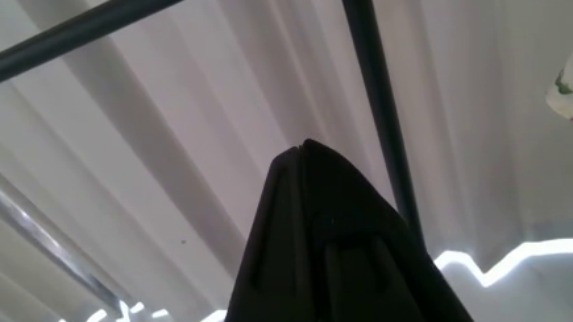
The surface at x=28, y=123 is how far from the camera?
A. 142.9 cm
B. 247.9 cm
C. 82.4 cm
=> C. 82.4 cm
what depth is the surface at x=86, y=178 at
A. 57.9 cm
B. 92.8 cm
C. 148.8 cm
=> B. 92.8 cm
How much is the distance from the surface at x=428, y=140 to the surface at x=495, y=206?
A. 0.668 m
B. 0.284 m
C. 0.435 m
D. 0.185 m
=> B. 0.284 m
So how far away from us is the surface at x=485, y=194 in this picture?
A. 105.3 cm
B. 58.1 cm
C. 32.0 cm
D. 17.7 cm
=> A. 105.3 cm
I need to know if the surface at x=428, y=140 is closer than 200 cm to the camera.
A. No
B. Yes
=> B. Yes
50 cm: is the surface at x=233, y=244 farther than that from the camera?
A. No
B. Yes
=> B. Yes
